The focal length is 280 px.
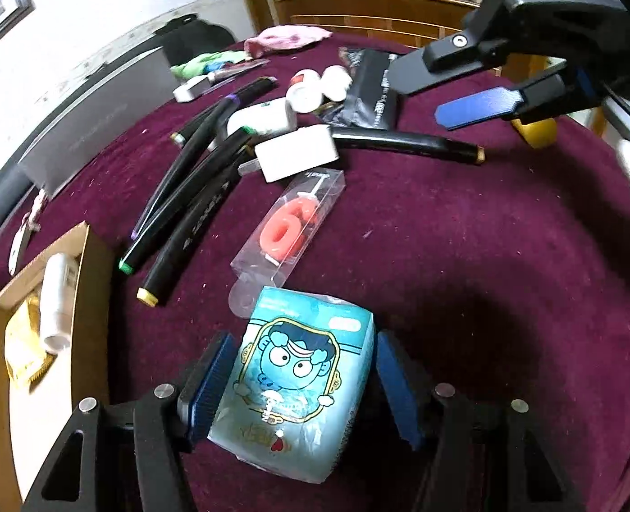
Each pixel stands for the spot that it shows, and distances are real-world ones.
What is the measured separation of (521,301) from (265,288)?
0.135 meters

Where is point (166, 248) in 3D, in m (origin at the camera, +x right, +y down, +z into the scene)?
(-0.095, -0.006, 0.160)

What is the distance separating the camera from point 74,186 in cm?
28.2

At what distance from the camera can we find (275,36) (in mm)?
370

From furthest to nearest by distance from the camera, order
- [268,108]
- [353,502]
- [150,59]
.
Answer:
[150,59] > [268,108] > [353,502]

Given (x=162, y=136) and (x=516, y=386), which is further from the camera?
(x=162, y=136)

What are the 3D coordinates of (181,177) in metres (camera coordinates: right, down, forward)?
(-0.104, -0.062, 0.193)

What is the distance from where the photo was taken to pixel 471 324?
0.390 feet

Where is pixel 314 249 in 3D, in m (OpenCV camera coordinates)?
(0.000, -0.004, 0.158)

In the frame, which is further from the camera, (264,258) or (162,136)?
(162,136)

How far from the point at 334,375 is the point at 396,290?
0.058 m

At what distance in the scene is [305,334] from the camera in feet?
0.351

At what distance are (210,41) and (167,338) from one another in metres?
1.550

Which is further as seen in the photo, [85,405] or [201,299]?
[201,299]

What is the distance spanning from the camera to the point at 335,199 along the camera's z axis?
0.175m

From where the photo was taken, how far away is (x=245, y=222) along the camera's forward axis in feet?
0.585

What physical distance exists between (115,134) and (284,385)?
1.462ft

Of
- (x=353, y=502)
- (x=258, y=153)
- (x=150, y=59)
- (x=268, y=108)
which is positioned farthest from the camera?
(x=150, y=59)

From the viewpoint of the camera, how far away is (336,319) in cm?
10.9

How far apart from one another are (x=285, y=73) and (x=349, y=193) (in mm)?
271

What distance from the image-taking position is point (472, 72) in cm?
7.7

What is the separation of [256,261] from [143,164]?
223 mm

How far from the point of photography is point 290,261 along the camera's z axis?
15.1cm
